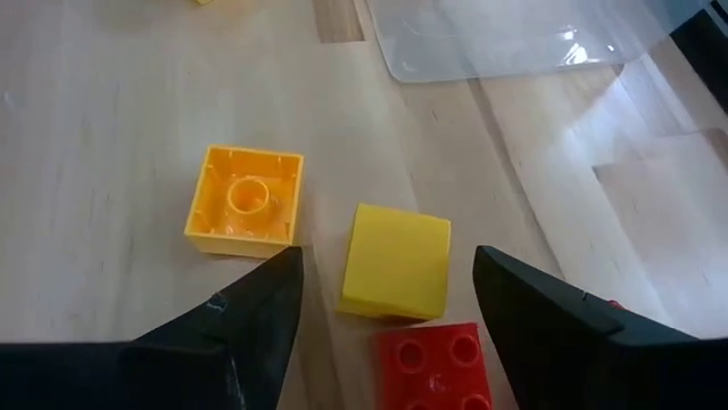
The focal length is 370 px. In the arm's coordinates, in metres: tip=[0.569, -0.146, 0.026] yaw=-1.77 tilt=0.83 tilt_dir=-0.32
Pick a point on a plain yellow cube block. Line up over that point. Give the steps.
Plain yellow cube block: at (397, 261)
Spot straight below the gripper: (398, 266)
Offset right in the image ≈ 0.000 m
Offset up in the image ≈ 0.001 m
Image right, in the arm's axes = (cos(yaw), sin(yaw)) = (cos(-1.77), sin(-1.77)) = (-0.198, -0.980)
Image up, in the arm's axes = (-sin(yaw), cos(yaw)) = (0.980, -0.198)
Move = offset right * image right + offset up * image up = 0.000 * (-0.198, -0.980) + 0.001 * (0.980, -0.198) = (0.001, 0.000) m
Goal = tip + move = (0.569, -0.146) + (0.001, 0.000) = (0.570, -0.146) m
Distance to move = sqrt(0.001^2 + 0.000^2) = 0.001 m
Already lined up (within 0.02 m)? 0.001 < 0.02, so yes
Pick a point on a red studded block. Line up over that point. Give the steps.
Red studded block: at (440, 363)
Spot straight below the gripper: (398, 266)
Offset right in the image ≈ 0.013 m
Offset up in the image ≈ -0.027 m
Image right, in the arm's axes = (cos(yaw), sin(yaw)) = (cos(-1.77), sin(-1.77)) = (-0.198, -0.980)
Image up, in the arm's axes = (-sin(yaw), cos(yaw)) = (0.980, -0.198)
Move = offset right * image right + offset up * image up = 0.013 * (-0.198, -0.980) + (-0.027) * (0.980, -0.198) = (-0.029, -0.007) m
Goal = tip + move = (0.569, -0.146) + (-0.029, -0.007) = (0.540, -0.153) m
Distance to move = sqrt((-0.029)^2 + (-0.007)^2) = 0.030 m
Already lined up (within 0.02 m)? 0.030 >= 0.02, so no
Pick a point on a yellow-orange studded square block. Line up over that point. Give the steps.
Yellow-orange studded square block: at (241, 198)
Spot straight below the gripper: (398, 266)
Offset right in the image ≈ -0.049 m
Offset up in the image ≈ 0.022 m
Image right, in the arm's axes = (cos(yaw), sin(yaw)) = (cos(-1.77), sin(-1.77)) = (-0.198, -0.980)
Image up, in the arm's axes = (-sin(yaw), cos(yaw)) = (0.980, -0.198)
Move = offset right * image right + offset up * image up = -0.049 * (-0.198, -0.980) + 0.022 * (0.980, -0.198) = (0.031, 0.044) m
Goal = tip + move = (0.569, -0.146) + (0.031, 0.044) = (0.600, -0.102) m
Distance to move = sqrt(0.031^2 + 0.044^2) = 0.054 m
Already lined up (within 0.02 m)? 0.054 >= 0.02, so no
